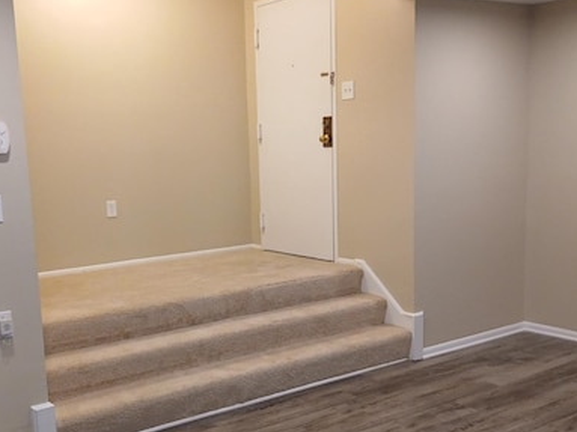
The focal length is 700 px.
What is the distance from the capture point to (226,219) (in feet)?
18.5

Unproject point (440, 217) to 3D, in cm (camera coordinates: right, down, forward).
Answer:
(96, 1, 458)

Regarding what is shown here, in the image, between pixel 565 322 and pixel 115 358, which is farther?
pixel 565 322

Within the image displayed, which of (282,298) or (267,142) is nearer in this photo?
(282,298)

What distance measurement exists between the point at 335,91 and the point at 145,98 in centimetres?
137

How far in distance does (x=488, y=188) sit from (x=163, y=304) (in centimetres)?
236

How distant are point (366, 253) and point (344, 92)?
1085 millimetres

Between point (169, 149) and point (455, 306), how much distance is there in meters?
2.33

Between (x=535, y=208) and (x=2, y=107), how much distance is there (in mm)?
3666

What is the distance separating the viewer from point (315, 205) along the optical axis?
16.8ft

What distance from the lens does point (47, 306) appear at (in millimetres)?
3795

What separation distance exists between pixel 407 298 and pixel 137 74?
2461mm

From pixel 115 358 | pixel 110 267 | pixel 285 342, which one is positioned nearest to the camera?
pixel 115 358

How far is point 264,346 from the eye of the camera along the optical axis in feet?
13.5

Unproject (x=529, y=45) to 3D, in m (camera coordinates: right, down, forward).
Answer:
(1.63, -1.15, 4.99)

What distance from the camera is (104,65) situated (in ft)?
16.0

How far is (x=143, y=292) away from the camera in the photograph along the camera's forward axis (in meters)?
4.11

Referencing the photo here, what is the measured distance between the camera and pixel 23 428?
3.04 metres

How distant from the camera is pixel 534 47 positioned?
4982 millimetres

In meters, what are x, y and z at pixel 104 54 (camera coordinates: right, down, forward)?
(-1.28, -1.12, 4.88)

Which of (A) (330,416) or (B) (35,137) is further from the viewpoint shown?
(B) (35,137)

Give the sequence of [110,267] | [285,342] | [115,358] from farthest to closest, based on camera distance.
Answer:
[110,267] → [285,342] → [115,358]

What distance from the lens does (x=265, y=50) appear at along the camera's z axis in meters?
5.46
